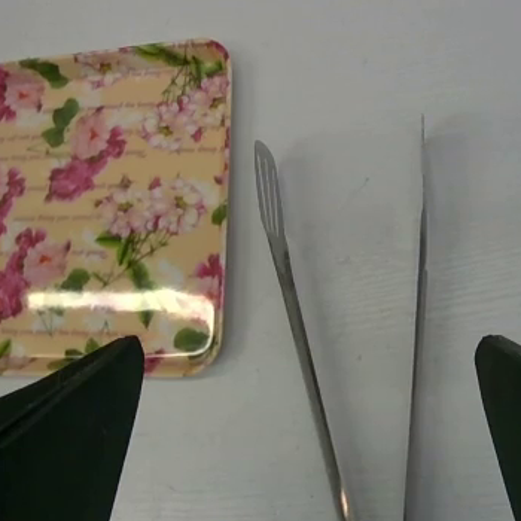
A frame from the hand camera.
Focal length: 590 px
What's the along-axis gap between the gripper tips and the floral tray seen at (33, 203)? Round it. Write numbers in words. Nineteen centimetres.
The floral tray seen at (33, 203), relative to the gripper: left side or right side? Left.
